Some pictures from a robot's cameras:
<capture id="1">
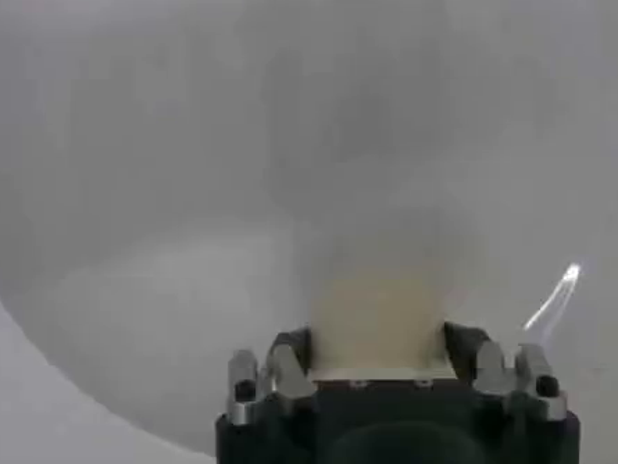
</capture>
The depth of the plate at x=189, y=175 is 216 millimetres.
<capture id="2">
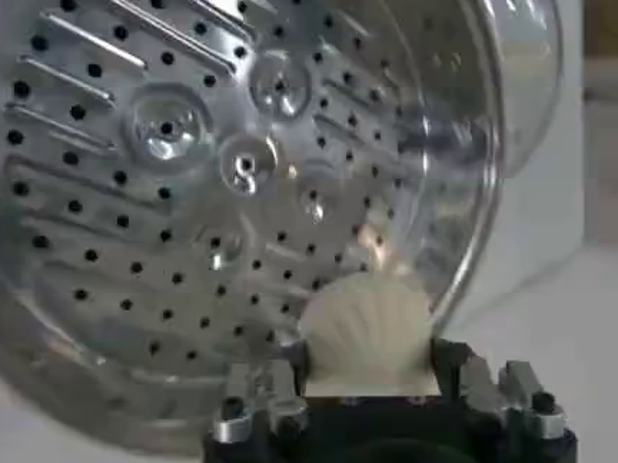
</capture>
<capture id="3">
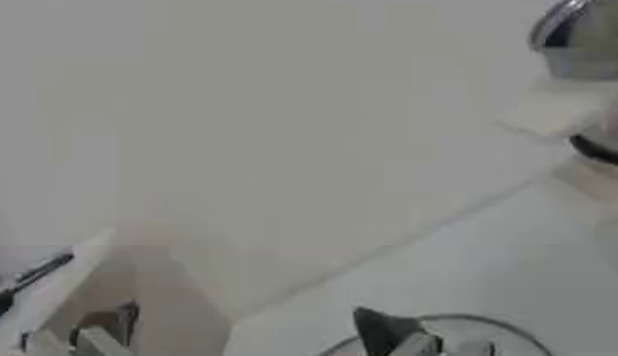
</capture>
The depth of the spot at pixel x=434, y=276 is 637 millimetres.
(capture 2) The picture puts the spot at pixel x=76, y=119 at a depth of 244 millimetres.
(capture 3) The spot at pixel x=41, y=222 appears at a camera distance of 760 millimetres.
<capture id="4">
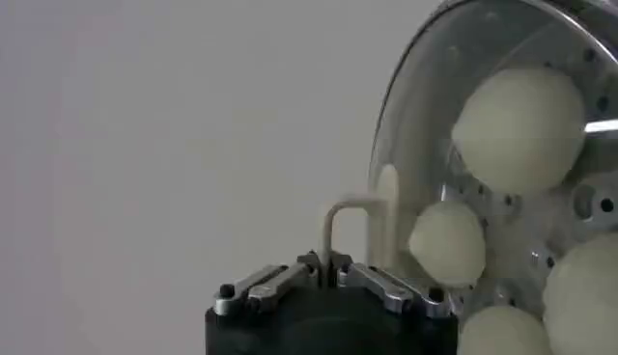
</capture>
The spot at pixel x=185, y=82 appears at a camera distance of 483 millimetres.
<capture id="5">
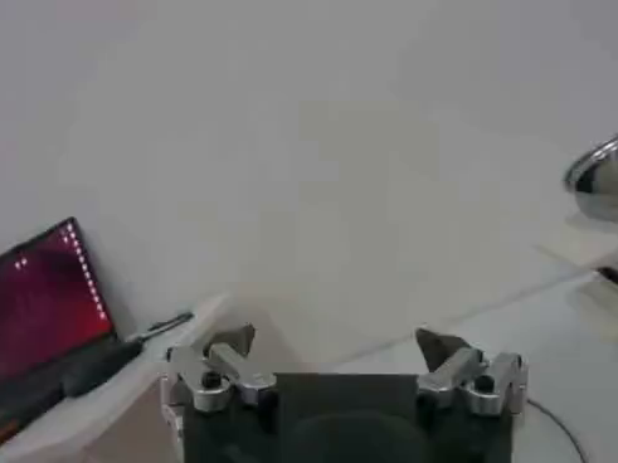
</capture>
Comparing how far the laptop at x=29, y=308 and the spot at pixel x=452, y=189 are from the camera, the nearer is the spot at pixel x=452, y=189.
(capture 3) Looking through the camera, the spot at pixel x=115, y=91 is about 702 millimetres away.
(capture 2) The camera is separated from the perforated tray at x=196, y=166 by 278 millimetres.
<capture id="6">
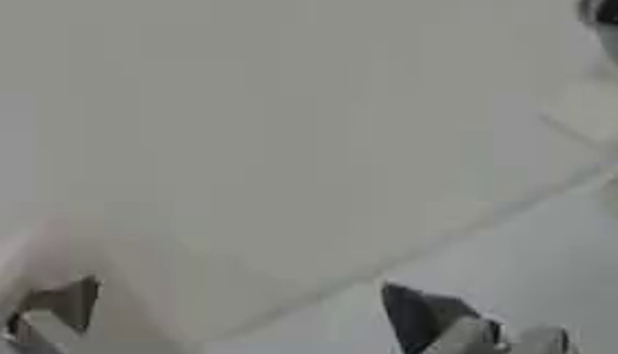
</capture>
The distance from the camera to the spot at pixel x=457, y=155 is 714 millimetres.
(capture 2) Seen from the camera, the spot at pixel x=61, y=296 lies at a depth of 263 millimetres.
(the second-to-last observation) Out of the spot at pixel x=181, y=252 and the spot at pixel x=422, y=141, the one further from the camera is the spot at pixel x=181, y=252.
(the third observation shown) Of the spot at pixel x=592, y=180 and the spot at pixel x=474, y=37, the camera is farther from the spot at pixel x=474, y=37.
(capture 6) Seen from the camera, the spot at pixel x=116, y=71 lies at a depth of 697 millimetres.
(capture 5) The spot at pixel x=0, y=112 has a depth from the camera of 788 millimetres.
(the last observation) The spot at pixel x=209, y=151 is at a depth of 721 millimetres.
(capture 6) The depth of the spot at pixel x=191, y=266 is 763 millimetres.
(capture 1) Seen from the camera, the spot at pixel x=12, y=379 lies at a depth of 216 millimetres.
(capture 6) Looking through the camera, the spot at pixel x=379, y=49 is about 682 millimetres away.
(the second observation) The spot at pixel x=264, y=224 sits 305 millimetres from the camera.
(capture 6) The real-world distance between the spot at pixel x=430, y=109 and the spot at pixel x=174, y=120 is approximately 245 millimetres.
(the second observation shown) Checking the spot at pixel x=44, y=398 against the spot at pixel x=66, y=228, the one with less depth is the spot at pixel x=44, y=398.
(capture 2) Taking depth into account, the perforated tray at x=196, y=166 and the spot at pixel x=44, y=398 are 139 millimetres apart.
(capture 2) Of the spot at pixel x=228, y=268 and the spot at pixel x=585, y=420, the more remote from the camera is the spot at pixel x=585, y=420.
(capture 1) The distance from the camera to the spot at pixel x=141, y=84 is 209 millimetres.
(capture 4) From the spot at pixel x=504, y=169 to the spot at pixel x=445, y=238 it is 95 millimetres.
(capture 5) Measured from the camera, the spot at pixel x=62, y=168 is 785 millimetres away.
